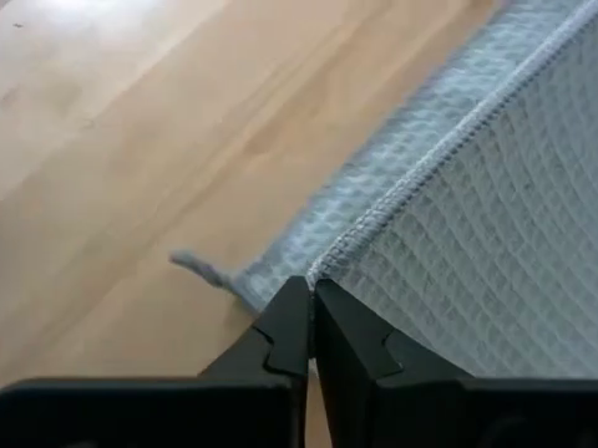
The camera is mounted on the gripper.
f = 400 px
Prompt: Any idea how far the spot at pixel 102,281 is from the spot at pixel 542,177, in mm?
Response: 195 millimeters

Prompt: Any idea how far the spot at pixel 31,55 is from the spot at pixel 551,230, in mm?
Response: 263 millimeters

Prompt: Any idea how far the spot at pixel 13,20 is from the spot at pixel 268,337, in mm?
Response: 240 millimeters

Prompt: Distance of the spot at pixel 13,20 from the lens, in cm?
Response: 20.8 centimeters

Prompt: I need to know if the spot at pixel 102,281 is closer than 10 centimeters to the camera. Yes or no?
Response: no

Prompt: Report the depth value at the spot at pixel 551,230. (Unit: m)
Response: 0.174 meters

